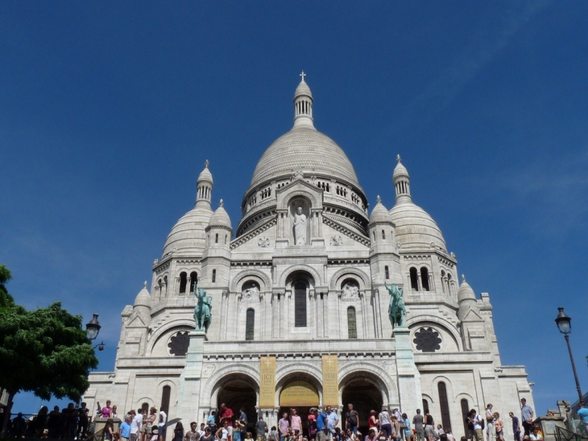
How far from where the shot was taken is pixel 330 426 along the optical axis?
22.6 m

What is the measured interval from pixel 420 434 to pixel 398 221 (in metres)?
31.0

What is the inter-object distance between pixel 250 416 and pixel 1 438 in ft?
51.5

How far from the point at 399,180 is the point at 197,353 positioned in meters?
32.9

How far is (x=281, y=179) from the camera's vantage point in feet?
180

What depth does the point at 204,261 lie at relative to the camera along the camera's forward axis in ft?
132

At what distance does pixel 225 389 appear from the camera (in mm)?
34844

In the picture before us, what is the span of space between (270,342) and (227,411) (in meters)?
9.75

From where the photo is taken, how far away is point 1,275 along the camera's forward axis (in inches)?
1209

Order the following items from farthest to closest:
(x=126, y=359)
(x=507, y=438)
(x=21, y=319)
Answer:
(x=126, y=359)
(x=507, y=438)
(x=21, y=319)

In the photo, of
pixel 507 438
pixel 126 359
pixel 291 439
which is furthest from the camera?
pixel 126 359

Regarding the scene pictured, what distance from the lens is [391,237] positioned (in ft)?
135

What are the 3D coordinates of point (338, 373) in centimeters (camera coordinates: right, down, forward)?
(235, 806, 3238)

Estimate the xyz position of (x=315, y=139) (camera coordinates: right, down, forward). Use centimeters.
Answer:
(210, -794, 6059)

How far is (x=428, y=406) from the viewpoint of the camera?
3872 centimetres

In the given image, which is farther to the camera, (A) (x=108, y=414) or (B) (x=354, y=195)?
(B) (x=354, y=195)

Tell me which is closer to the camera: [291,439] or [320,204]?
[291,439]

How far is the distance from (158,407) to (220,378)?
954 centimetres

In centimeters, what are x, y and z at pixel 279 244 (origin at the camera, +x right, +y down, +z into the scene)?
(-94, 161, 4097)

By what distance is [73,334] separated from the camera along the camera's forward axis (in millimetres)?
29953

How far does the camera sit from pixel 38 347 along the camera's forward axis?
2752 cm

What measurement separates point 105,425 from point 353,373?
46.5 ft

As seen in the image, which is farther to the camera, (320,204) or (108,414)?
(320,204)
